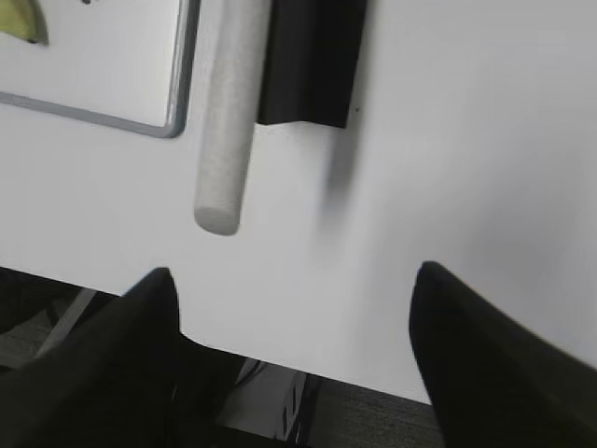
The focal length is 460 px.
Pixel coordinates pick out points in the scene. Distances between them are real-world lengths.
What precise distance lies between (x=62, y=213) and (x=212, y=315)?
0.461ft

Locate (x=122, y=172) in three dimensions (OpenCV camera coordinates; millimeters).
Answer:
(-133, -26, 343)

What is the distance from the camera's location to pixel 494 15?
283mm

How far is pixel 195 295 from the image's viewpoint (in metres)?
0.36

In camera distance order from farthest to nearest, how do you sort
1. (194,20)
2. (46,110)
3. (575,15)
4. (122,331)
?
(46,110) → (194,20) → (575,15) → (122,331)

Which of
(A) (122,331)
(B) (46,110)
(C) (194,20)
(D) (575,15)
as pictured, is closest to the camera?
(A) (122,331)

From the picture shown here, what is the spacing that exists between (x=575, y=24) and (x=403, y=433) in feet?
3.91

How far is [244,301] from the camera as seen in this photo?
0.35 metres

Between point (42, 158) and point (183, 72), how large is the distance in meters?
0.13

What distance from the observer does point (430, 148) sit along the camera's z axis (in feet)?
1.00

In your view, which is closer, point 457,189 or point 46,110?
point 457,189

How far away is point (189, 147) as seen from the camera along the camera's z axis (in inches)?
13.05

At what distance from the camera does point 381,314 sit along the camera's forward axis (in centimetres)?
33.7

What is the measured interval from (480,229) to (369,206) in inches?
2.99

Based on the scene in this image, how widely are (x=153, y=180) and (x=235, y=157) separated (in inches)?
7.35

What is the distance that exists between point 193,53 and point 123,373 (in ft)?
0.90

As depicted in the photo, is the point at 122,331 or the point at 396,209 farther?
the point at 396,209

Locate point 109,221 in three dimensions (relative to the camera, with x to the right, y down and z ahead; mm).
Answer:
(-147, 12, 354)

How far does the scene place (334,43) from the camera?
296 millimetres

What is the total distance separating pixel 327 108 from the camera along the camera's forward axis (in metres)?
0.31

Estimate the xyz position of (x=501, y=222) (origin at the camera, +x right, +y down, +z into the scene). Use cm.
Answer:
(13.5, 1.1, 31.0)

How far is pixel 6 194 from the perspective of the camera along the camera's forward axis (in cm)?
36.2

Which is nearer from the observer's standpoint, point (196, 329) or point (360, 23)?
point (360, 23)
